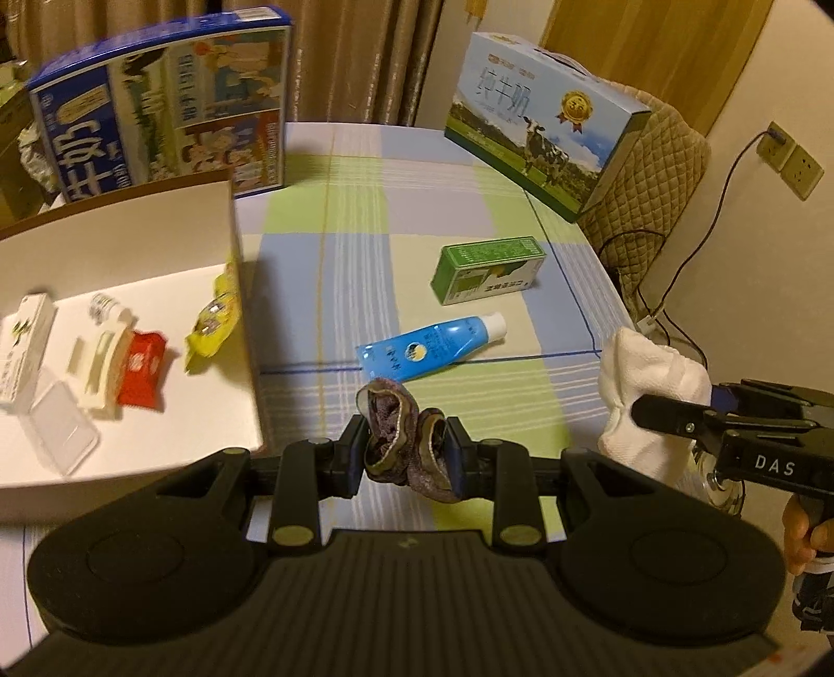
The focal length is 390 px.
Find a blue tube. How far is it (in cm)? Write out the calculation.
Location: (433, 347)
Edge pixels: (362, 370), (506, 327)
Size in pixels = sqrt((506 - 362)^2 + (370 - 327)^2) = 150 px
Real size ≈ 14.0 cm
Distance from the camera = focal length * real size / size in pixels = 390 * 14.0 / 150 = 36.4 cm
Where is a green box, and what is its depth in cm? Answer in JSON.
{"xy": [487, 270], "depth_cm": 37.0}
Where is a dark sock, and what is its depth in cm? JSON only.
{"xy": [401, 442], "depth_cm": 13.4}
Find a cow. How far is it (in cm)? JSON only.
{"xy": [544, 151], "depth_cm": 49.8}
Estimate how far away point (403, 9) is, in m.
0.969
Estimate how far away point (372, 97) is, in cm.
126.3
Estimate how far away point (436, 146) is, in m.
0.588
